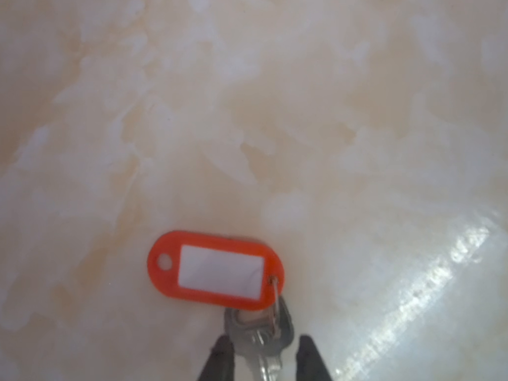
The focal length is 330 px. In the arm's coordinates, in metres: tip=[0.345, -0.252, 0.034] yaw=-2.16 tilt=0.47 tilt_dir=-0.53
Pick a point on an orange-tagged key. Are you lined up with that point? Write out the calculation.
Orange-tagged key: pixel (207, 269)
Spot straight below the gripper: (261, 317)
Gap right in the image ≈ -0.018 m
Gap up in the image ≈ 0.017 m
Image right, in the arm's axes = (cos(yaw), sin(yaw)) = (cos(-2.16), sin(-2.16)) = (-0.556, -0.831)
Image up, in the arm's axes = (-sin(yaw), cos(yaw)) = (0.831, -0.556)
Move = gap right × image right + gap up × image up = -0.018 × (-0.556, -0.831) + 0.017 × (0.831, -0.556) = (0.024, 0.006) m
Target = tip + move = (0.345, -0.252) + (0.024, 0.006) = (0.369, -0.246) m
Length of the move = √(0.024² + 0.006²) = 0.025 m
Lined up (within 0.02 m)? 0.025 ≥ 0.02, so no
